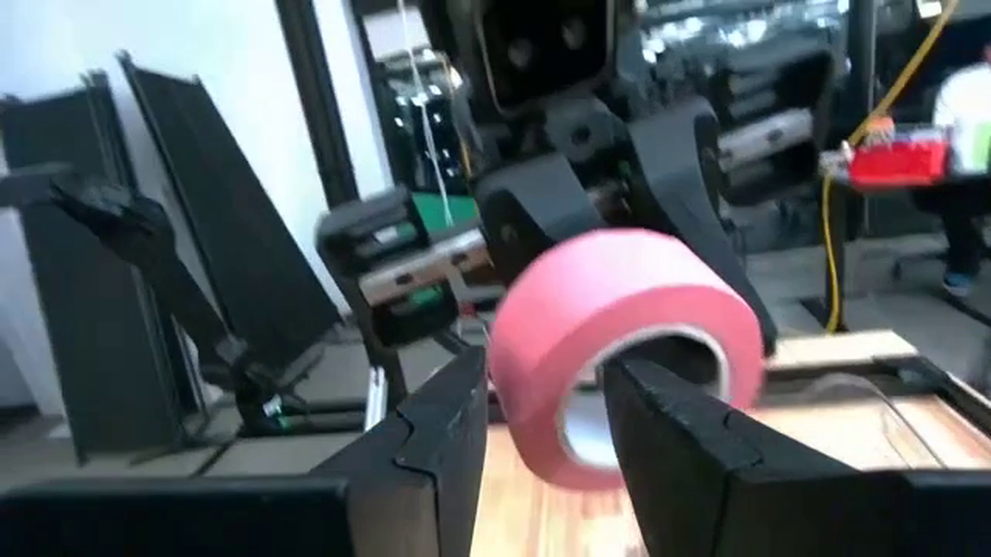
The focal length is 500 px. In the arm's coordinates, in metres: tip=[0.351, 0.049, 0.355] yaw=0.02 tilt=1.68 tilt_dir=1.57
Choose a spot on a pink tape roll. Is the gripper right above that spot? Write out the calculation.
Pink tape roll: at (621, 288)
Where the gripper would land: (554, 365)
Gap right in the image ≈ 0.014 m
Gap up in the image ≈ -0.013 m, after correcting for the viewing angle (in raw pixels, the point is above the landing spot)
Image right, in the arm's axes = (cos(yaw), sin(yaw)) = (cos(0.02), sin(0.02)) = (1.000, 0.020)
Image up, in the arm's axes = (-sin(yaw), cos(yaw)) = (-0.020, 1.000)
Move = gap right × image right + gap up × image up = 0.014 × (1.000, 0.020) + (-0.013) × (-0.020, 1.000) = (0.014, -0.013) m
Goal = tip + move = (0.351, 0.049) + (0.014, -0.013) = (0.365, 0.036) m
Distance to move = √(0.014² + (-0.013)²) = 0.019 m
Lined up (within 0.02 m)? 0.019 < 0.02, so yes
